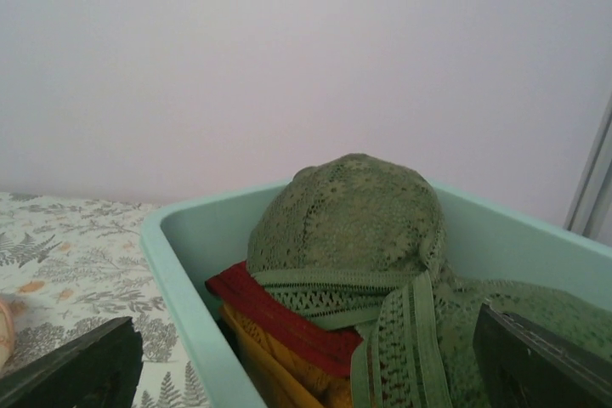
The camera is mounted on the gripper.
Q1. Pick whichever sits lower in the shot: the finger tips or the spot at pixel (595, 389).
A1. The spot at pixel (595, 389).

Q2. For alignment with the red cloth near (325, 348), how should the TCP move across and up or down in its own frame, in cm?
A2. 0.5 cm to the right / 6.3 cm down.

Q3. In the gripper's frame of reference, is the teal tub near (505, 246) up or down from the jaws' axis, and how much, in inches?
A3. 2.1 in down.

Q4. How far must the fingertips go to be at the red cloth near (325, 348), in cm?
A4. About 8.5 cm.

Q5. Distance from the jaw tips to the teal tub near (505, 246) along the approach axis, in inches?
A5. Approximately 5.4 in.

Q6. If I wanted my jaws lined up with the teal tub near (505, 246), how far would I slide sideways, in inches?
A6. 4.9 in to the right.

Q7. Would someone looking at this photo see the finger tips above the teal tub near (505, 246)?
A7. No.

